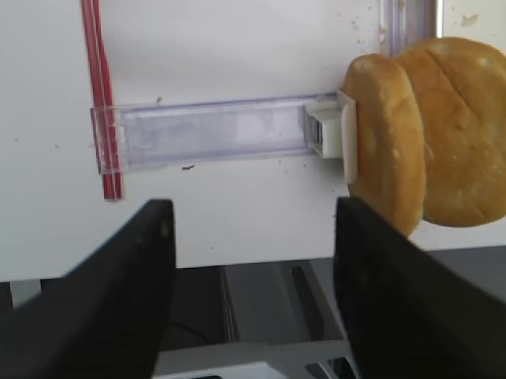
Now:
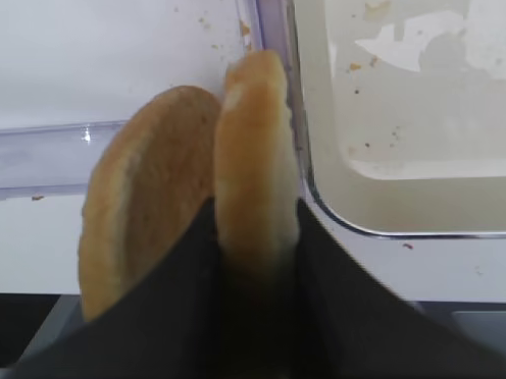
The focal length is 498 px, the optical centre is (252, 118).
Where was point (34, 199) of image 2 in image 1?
[184, 168]
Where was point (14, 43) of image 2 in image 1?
[211, 33]
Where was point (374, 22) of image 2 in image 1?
[467, 28]
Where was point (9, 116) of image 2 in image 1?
[188, 92]
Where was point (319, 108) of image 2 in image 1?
hidden
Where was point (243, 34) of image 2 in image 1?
[380, 33]
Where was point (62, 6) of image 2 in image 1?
[257, 7]
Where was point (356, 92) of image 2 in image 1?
hidden
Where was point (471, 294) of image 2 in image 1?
out of view
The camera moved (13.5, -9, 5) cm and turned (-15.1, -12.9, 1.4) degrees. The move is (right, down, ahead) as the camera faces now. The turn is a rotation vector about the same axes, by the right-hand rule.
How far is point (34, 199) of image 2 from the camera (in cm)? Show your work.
In image 1: (184, 168)
Lens distortion: small
With the camera's turn undone = (184, 168) rotated by (15.1, 12.9, -1.4) degrees = (297, 36)
Disparity in x = 297 - 34 = 263 px
Pixels from centre = 297 - 252 = 45 px
Depth = (focal length · move right - pixels from centre · move ahead) / disparity = (498 · 13.5 - 45 · 5) / 263 = (6723 - 225) / 263 = 6498 / 263 = 24.7 cm
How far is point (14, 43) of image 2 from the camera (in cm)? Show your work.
In image 1: (211, 33)
Lens distortion: small
With the camera's turn undone = (211, 33) rotated by (15.1, 12.9, -1.4) degrees = (322, -114)
Disparity in x = 322 - 14 = 308 px
Pixels from centre = 322 - 252 = 70 px
Depth = (focal length · move right - pixels from centre · move ahead) / disparity = (498 · 13.5 - 70 · 5) / 308 = (6723 - 350) / 308 = 6373 / 308 = 20.7 cm
